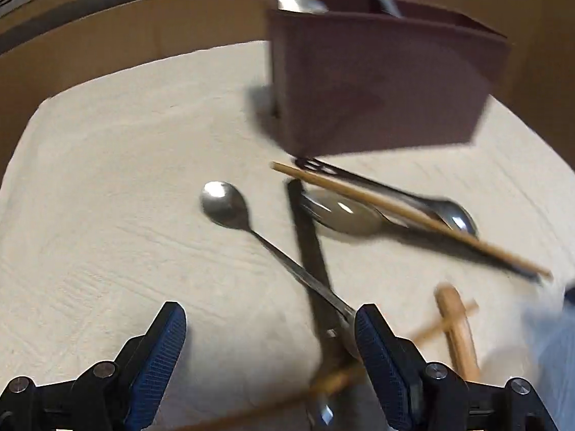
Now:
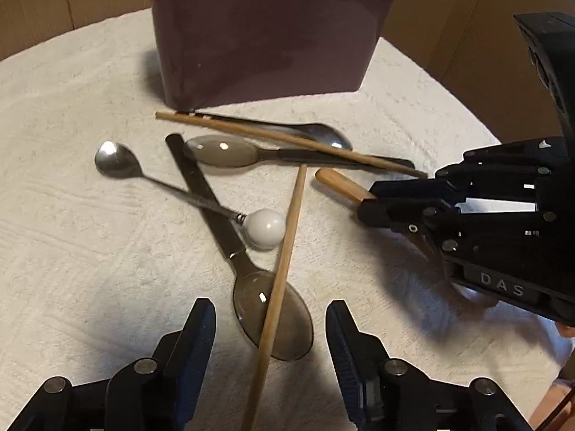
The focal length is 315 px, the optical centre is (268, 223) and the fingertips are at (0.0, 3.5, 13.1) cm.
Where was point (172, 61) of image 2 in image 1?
[295, 98]
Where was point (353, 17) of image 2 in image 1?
[470, 64]
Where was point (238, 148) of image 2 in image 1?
[360, 214]
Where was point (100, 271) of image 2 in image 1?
[220, 338]
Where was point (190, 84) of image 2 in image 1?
[312, 125]
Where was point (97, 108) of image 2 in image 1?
[203, 145]
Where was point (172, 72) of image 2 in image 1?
[295, 110]
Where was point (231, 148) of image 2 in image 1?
[353, 212]
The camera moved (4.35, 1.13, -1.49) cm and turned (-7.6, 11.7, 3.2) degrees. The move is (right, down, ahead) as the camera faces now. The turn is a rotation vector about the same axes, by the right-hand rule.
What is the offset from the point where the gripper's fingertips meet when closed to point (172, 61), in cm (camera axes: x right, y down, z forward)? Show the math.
Match in image 1: (295, 98)
Lens distortion: too large to triangulate
Depth ~ 19.1 cm
Right of the camera ~ -6.7 cm
Down from the camera ~ -11.3 cm
From the fingertips = (right, down, depth) - fingertips = (-6.7, -11.3, 19.1) - (0.0, 3.5, 13.1) = (-6.7, -14.8, 6.0) cm
Between the fingers? no
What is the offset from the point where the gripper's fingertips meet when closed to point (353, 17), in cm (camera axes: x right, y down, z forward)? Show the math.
Match in image 1: (470, 64)
Lens distortion: too large to triangulate
Depth ~ 19.7 cm
Right of the camera ~ 6.6 cm
Down from the camera ~ -15.9 cm
From the fingertips = (right, down, depth) - fingertips = (6.6, -15.9, 19.7) - (0.0, 3.5, 13.1) = (6.6, -19.4, 6.6) cm
Between the fingers? no
